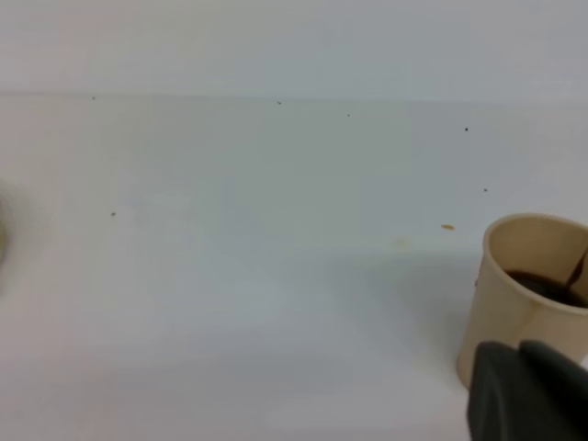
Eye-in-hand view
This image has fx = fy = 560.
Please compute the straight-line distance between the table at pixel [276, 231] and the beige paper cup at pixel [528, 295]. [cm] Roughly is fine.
19

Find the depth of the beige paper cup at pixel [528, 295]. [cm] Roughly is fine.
27

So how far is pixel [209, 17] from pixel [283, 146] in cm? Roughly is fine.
16

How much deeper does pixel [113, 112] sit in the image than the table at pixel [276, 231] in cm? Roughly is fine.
12

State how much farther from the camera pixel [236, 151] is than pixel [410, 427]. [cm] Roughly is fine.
19

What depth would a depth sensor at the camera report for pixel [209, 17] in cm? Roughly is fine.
56

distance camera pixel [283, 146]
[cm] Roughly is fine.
51

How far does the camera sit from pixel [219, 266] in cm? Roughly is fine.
37

